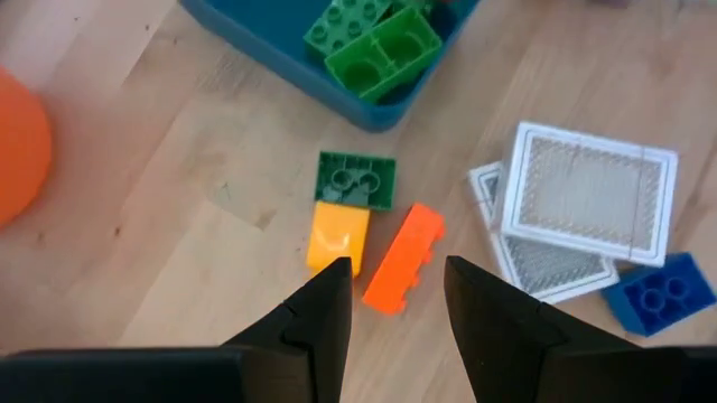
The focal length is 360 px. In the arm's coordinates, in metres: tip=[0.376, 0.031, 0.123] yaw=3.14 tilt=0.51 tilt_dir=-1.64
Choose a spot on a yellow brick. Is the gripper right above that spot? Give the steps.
Yellow brick: pixel (340, 227)
Where the gripper would land: (370, 265)
Offset right in the picture ≈ -0.019 m
Offset up in the picture ≈ 0.021 m
Picture right, in the arm's axes = (cos(yaw), sin(yaw)) = (cos(3.14), sin(3.14)) = (-1.000, 0.002)
Picture up, in the arm's axes = (-sin(yaw), cos(yaw)) = (-0.002, -1.000)
Move = offset right * picture right + offset up * picture up = -0.019 * (-1.000, 0.002) + 0.021 * (-0.002, -1.000) = (0.019, -0.021) m
Target = tip + move = (0.376, 0.031) + (0.019, -0.021) = (0.395, 0.010) m
Length of the move = sqrt(0.019^2 + (-0.021)^2) = 0.028 m
Lined up (within 0.02 m)? 0.028 >= 0.02, so no
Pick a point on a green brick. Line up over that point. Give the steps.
Green brick: pixel (356, 177)
Where the gripper would land: (370, 265)
Offset right in the picture ≈ -0.009 m
Offset up in the picture ≈ 0.052 m
Picture right, in the arm's axes = (cos(yaw), sin(yaw)) = (cos(3.14), sin(3.14)) = (-1.000, 0.002)
Picture up, in the arm's axes = (-sin(yaw), cos(yaw)) = (-0.002, -1.000)
Move = offset right * picture right + offset up * picture up = -0.009 * (-1.000, 0.002) + 0.052 * (-0.002, -1.000) = (0.009, -0.052) m
Target = tip + move = (0.376, 0.031) + (0.009, -0.052) = (0.385, -0.021) m
Length of the move = sqrt(0.009^2 + (-0.052)^2) = 0.053 m
Lined up to begin with (within 0.02 m)? 0.053 >= 0.02, so no
